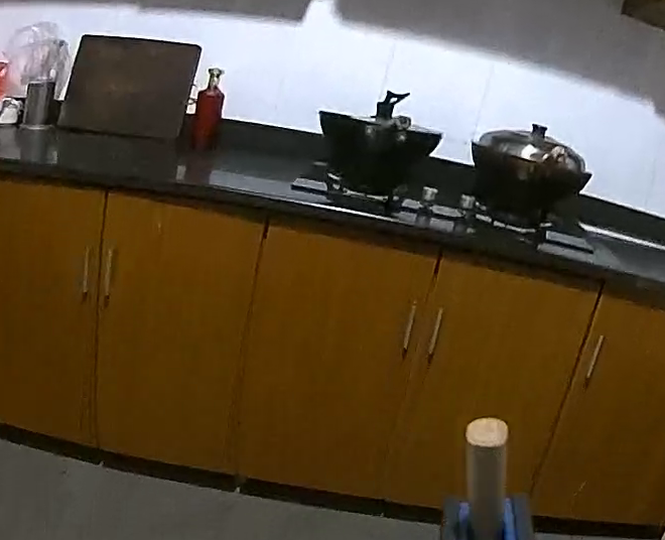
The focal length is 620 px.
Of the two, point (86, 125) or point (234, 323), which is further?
point (86, 125)

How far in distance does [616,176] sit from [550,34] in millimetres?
499

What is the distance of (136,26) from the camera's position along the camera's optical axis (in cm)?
180.6

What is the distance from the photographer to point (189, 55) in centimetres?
178.9

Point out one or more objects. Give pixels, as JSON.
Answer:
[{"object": "wooden chopstick", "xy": [486, 514]}, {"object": "kitchen counter", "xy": [247, 171]}]

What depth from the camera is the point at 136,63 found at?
179.0 cm

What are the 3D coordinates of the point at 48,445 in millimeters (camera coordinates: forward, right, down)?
(1567, -822, 446)

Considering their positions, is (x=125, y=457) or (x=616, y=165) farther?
(x=616, y=165)

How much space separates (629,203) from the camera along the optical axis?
71.21 inches

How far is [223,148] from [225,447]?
85.0cm

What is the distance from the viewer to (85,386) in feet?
4.860

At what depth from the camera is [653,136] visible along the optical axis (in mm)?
1750

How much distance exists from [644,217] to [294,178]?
43.88 inches

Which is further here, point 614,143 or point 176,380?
point 614,143

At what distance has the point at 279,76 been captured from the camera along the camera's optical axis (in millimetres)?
1813

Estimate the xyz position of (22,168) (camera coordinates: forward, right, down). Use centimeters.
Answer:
(134.6, -75.5, -26.1)

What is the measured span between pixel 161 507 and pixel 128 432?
0.698ft

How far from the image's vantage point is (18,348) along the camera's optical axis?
4.817ft
